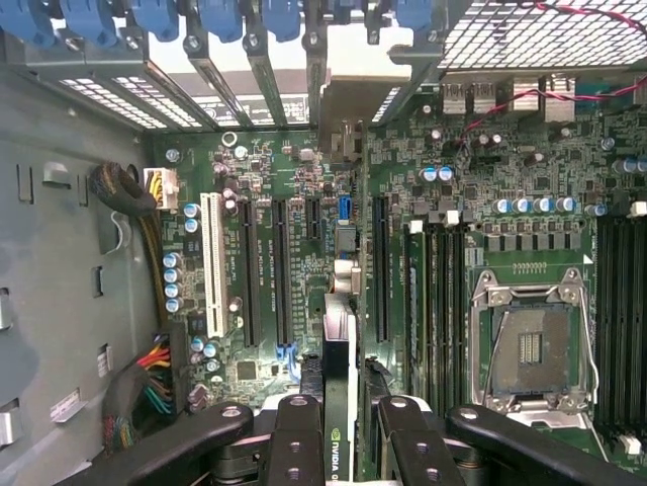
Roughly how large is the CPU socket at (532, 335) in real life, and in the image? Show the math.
True size ≈ 8.6 cm
Opposite edges: (532, 285), (534, 422)
Size in pixels = √((534 − 532)² + (422 − 285)²) = 137 px
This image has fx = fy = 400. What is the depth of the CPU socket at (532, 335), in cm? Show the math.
Depth = focal length × true size / size in pixels = 400 × 8.6 / 137 = 25.1 cm
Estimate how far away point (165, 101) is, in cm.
18.1
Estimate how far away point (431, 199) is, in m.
0.247
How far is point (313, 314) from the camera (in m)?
0.251
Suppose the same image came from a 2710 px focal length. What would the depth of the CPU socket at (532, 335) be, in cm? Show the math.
Depth = focal length × true size / size in pixels = 2710 × 8.6 / 137 = 170.1 cm
